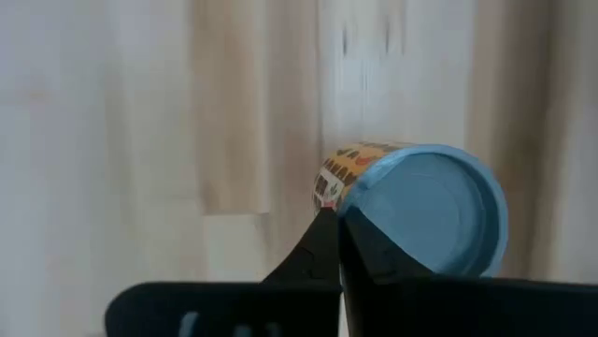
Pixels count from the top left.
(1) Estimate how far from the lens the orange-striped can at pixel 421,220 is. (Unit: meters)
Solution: 0.120
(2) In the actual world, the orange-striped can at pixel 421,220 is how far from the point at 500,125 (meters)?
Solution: 0.120
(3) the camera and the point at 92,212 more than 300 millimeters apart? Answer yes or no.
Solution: No
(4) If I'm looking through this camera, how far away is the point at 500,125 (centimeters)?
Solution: 19.4
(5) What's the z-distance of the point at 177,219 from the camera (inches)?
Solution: 7.4
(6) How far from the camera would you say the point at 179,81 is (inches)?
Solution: 6.8
